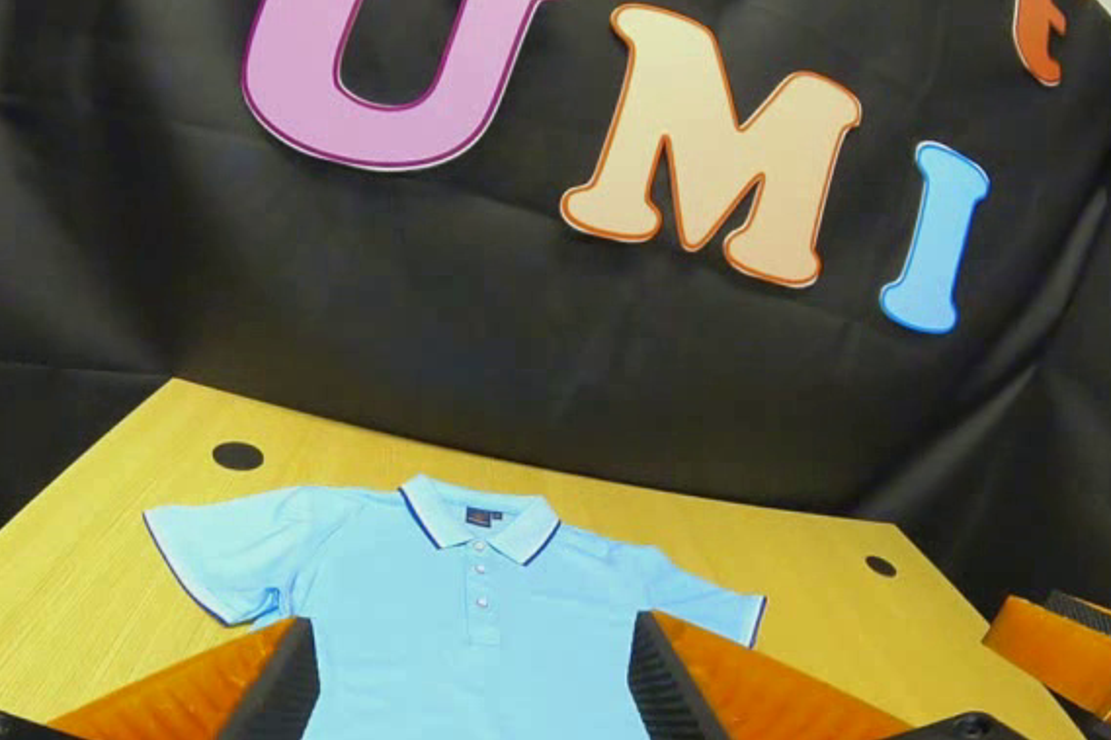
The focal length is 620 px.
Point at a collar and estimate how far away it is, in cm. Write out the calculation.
Position in the image: (436, 502)
Endpoints: (409, 507), (553, 534)
Size in the image = √((553 - 409)² + (534 - 507)²) = 147 px
True size ≈ 14.1 cm
Depth = focal length · true size / size in the image = 620 · 14.1 / 147 = 59.5 cm
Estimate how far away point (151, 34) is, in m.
0.508
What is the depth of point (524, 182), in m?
0.608
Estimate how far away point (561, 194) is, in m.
0.614
